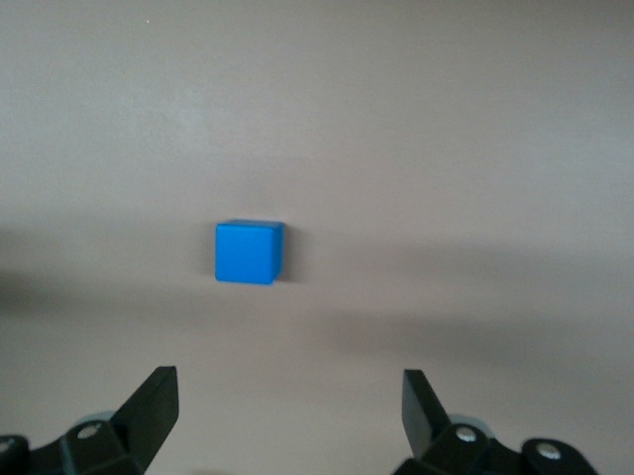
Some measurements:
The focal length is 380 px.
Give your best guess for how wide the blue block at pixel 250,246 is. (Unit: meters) 0.058 m
